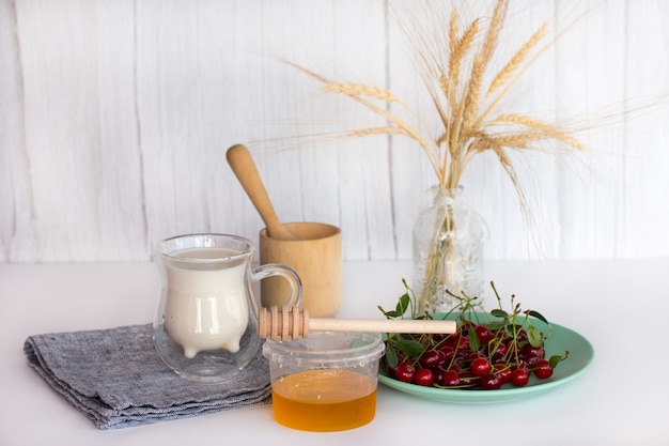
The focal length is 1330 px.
What is the direct line distance between the green plate at pixel (x=511, y=391) and the cherry bunch at pixel (x=471, y=349)?
Approximately 7.0 cm.
The spot at pixel (x=307, y=145) and the gray cloth napkin at pixel (x=135, y=378): distance?
Approximately 46.9 cm.
is the gray cloth napkin at pixel (x=135, y=378) closer than 60 cm to the camera
Nope.
The cherry bunch at pixel (x=471, y=349) and the glass vase at pixel (x=447, y=251): which of them is farther from the lens?
The glass vase.
How far back from the lens is the green plate at pixel (x=511, y=391)?
Approximately 107.9 cm.
How much distance separates the camera from the wooden cup at pixel (x=307, y=265)?
Approximately 130.9 cm.
is the camera less than 300 cm away from the spot at pixel (x=307, y=145)
Yep.
